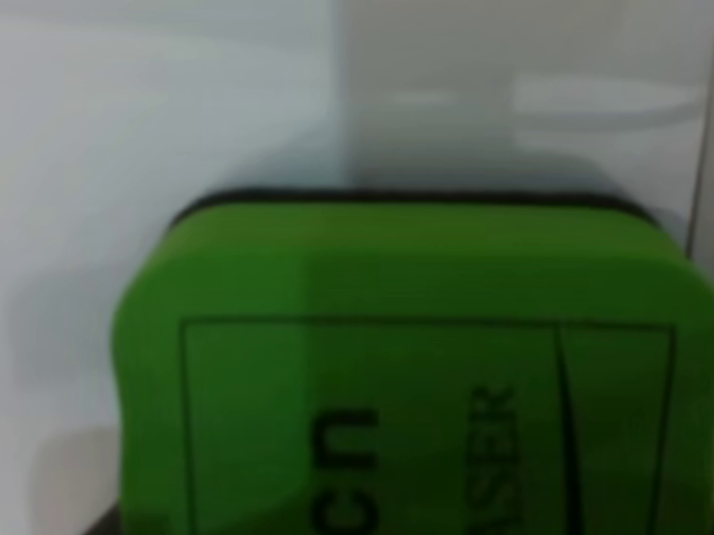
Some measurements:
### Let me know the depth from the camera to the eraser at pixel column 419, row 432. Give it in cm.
9.0 cm from the camera.

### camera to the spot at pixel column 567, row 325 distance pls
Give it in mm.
Estimated at 88 mm.

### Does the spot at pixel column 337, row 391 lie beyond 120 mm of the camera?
No.

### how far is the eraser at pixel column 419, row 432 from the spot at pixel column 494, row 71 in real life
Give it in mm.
My estimate is 43 mm.

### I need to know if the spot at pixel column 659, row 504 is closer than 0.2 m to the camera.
Yes.

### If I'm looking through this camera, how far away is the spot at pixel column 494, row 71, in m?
Roughly 0.110 m from the viewpoint.

